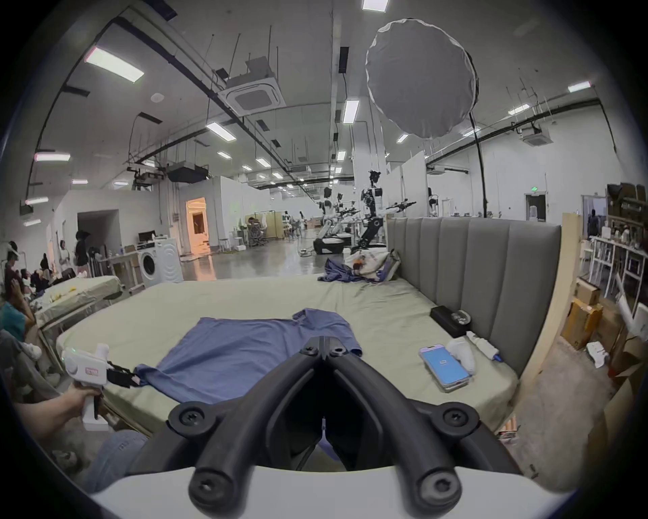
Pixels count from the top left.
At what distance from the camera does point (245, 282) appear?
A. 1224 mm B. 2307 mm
A. 1224 mm
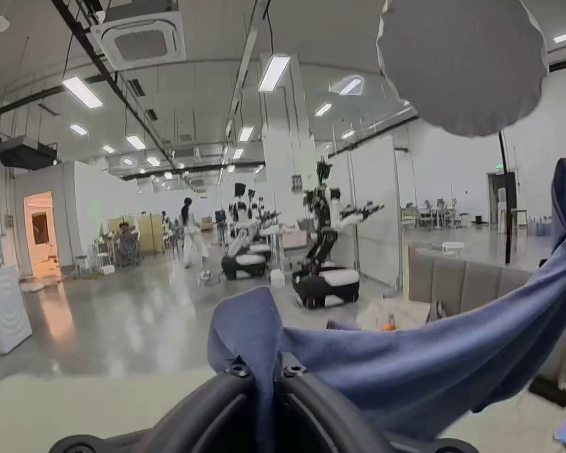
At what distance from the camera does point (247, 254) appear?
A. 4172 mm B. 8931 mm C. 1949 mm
A. 4172 mm
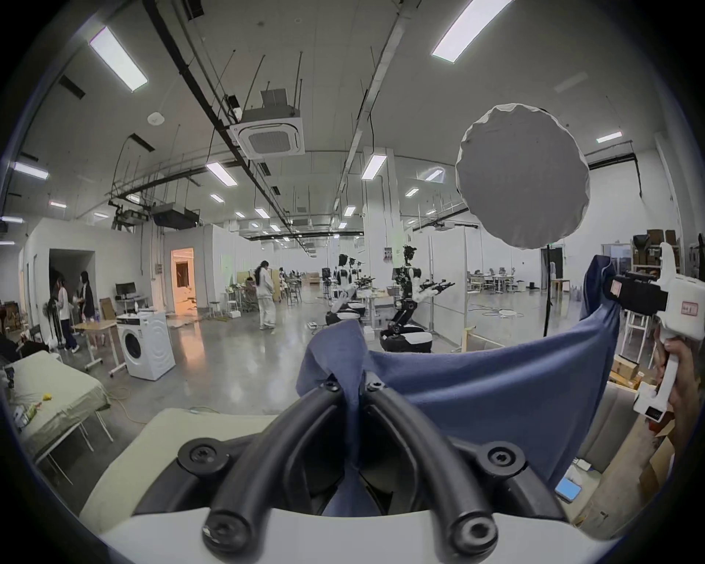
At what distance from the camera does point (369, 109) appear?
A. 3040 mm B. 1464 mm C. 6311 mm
A. 3040 mm
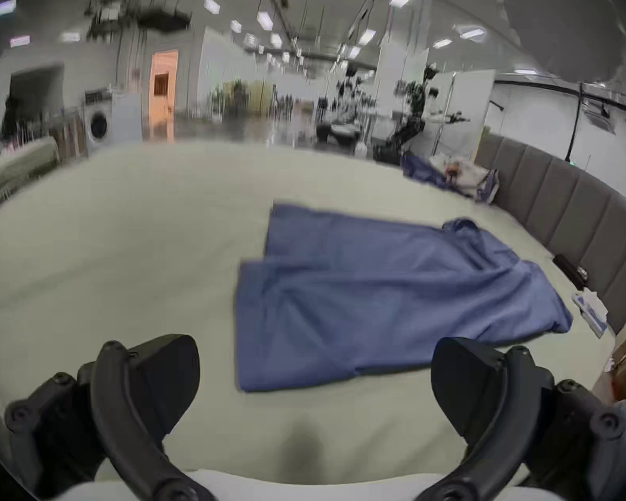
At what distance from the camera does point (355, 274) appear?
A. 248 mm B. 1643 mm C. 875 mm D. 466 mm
A. 248 mm
